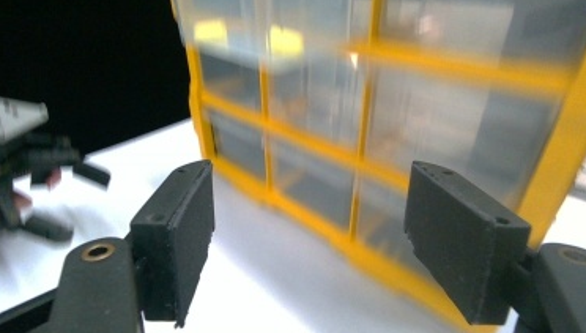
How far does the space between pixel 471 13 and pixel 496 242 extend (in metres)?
0.182

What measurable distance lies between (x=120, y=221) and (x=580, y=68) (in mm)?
439

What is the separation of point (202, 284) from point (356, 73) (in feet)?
0.794

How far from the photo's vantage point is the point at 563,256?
0.066 m

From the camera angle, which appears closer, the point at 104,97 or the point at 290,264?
the point at 290,264

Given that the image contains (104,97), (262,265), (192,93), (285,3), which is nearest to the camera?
(285,3)

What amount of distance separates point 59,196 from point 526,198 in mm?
516

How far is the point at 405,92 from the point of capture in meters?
0.248

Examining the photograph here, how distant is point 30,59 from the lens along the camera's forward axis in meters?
1.024

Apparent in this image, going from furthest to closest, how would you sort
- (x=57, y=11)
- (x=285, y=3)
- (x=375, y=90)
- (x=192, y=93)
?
(x=57, y=11) > (x=192, y=93) > (x=375, y=90) > (x=285, y=3)

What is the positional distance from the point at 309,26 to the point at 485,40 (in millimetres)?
106

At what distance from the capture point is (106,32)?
1132 mm

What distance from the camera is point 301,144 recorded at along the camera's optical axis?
336mm

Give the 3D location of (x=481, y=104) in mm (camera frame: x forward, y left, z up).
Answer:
(217, -117, 38)

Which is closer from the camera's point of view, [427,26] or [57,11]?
[427,26]

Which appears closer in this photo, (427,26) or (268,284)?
(427,26)

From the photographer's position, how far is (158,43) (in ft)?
4.152

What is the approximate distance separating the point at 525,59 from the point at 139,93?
1.334 meters

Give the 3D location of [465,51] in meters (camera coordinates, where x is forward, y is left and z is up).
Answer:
(0.214, -0.106, 0.071)

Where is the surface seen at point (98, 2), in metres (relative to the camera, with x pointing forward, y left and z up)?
(1.081, 0.631, 0.531)

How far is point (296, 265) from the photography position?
350 mm

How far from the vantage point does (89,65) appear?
1.138 metres

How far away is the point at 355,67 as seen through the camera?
0.876ft
